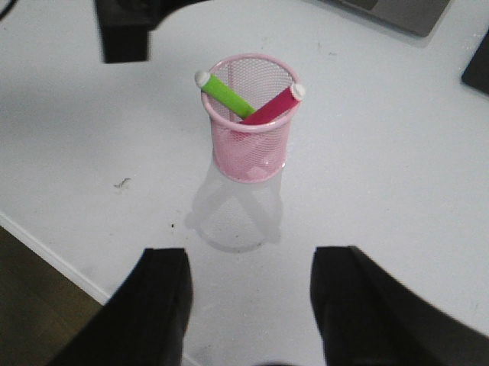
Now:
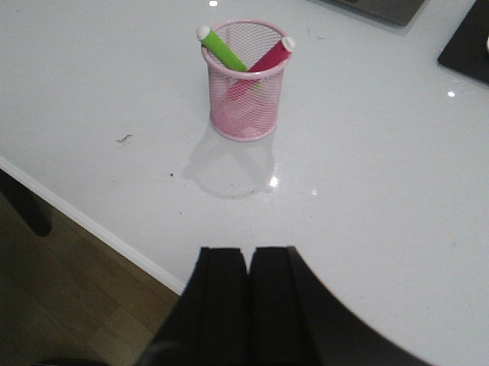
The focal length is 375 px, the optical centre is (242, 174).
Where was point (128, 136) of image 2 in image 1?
[126, 179]
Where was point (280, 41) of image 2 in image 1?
[288, 88]
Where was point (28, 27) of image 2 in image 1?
[16, 50]
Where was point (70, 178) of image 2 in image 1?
[65, 232]
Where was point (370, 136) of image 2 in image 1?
[388, 173]
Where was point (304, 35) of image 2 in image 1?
[314, 51]
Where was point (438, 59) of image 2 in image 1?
[461, 77]
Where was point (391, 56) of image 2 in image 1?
[410, 73]
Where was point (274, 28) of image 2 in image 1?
[282, 65]
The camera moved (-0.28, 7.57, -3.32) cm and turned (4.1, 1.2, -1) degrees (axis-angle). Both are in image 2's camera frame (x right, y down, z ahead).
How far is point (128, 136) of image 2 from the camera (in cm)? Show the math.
Match in image 1: (126, 179)
Lens distortion: small
With the camera's turn undone = (126, 179) rotated by (-4.1, -1.2, 1) degrees = (117, 204)
Shift in y = 204 - 136 = 68 px
Pixels from centre = 204 - 174 = 30 px
Depth = (focal length * move down - pixels from centre * move ahead) / shift = (375 * 7.57 - 30 * (-3.32)) / 68 = (2838.75 - (-99.6)) / 68 = 2938.35 / 68 = 43.2 cm
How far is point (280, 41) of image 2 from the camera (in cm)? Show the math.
Match in image 1: (288, 88)
Lens distortion: small
With the camera's turn undone = (288, 88) rotated by (-4.1, -1.2, 1) degrees = (281, 117)
Shift in y = 117 - 41 = 76 px
Pixels from centre = 117 - 174 = -57 px
Depth = (focal length * move down - pixels from centre * move ahead) / shift = (375 * 7.57 - (-57) * (-3.32)) / 76 = (2838.75 - 189.24) / 76 = 2649.51 / 76 = 34.9 cm
